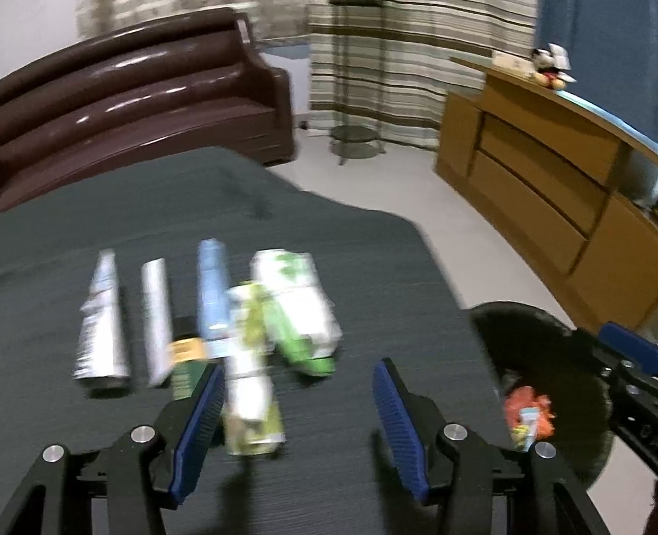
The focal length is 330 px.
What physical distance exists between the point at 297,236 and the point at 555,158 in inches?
43.08

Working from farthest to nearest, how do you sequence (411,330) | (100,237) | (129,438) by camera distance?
(100,237), (411,330), (129,438)

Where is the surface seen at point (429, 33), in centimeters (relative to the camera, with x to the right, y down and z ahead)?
(61.2, -136.6, 147.1)

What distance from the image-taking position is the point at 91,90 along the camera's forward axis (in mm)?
1331

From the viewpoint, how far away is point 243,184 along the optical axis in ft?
1.296

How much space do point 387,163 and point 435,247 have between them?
0.758 m

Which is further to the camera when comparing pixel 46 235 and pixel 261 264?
pixel 46 235

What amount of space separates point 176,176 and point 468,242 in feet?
3.850

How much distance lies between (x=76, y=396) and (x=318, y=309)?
0.527 feet

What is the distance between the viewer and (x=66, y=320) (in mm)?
186

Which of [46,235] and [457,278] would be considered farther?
[457,278]

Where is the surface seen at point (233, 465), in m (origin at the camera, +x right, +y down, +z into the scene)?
(-0.045, 0.095, 0.131)

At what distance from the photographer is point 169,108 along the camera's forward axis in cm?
158.7

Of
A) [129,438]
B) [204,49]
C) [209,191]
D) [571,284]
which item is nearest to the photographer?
[129,438]

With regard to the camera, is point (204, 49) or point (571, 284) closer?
point (571, 284)

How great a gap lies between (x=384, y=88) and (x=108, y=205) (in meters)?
1.860

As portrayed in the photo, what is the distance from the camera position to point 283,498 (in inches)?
4.72

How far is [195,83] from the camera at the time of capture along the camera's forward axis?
1.608 metres

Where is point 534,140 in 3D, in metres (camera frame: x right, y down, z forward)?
(0.766, -0.477, 0.965)

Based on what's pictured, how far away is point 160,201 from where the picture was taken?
35.6 cm

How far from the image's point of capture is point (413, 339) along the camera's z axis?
0.630 ft

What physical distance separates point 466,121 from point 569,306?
3.007 ft

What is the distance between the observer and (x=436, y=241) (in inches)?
50.19
